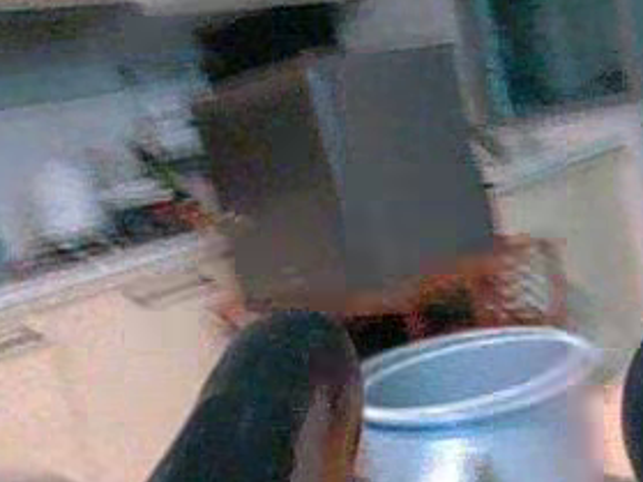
[INFO] the surface at (x=545, y=340) compared to the surface at (x=515, y=400), nearer: The surface at (x=515, y=400)
[INFO] camera range to the surface at (x=342, y=471): 3.6in
[INFO] the surface at (x=333, y=402) depth (from camera): 3.4in
[INFO] further back: the surface at (x=268, y=340) or the surface at (x=487, y=473): The surface at (x=487, y=473)
